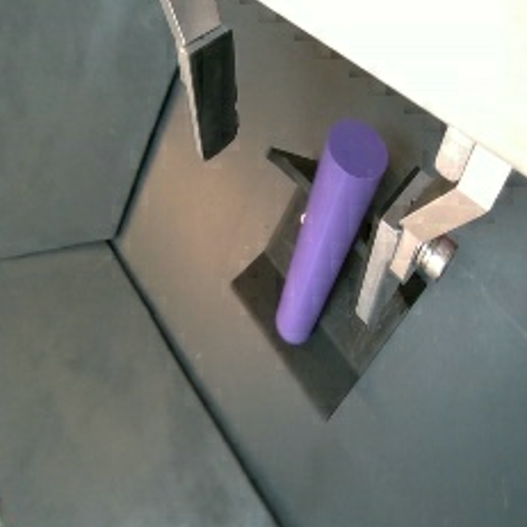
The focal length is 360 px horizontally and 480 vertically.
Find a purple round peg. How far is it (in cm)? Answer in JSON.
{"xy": [354, 160], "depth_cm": 17.6}
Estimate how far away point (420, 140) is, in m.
0.261
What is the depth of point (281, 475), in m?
0.353
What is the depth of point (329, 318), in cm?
30.4
